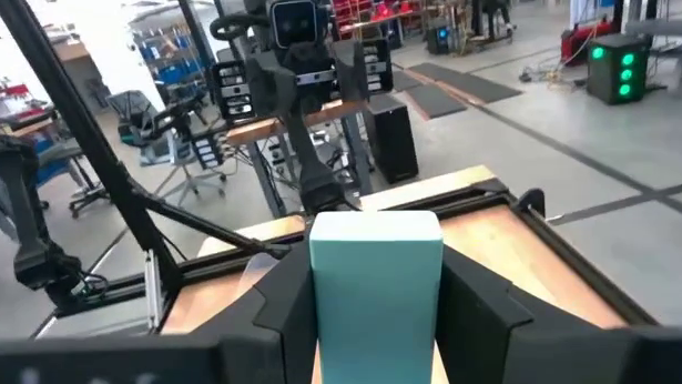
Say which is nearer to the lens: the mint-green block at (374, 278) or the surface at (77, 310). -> the mint-green block at (374, 278)
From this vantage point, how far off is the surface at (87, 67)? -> The surface at (87, 67) sits about 444.1cm away.
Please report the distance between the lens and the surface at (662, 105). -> The camera is 282.8cm from the surface at (662, 105).
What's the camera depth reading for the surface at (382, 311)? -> Approximately 8.9cm.
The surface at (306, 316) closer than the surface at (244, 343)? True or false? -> false
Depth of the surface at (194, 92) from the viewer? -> The camera is 208.6cm from the surface at (194, 92).
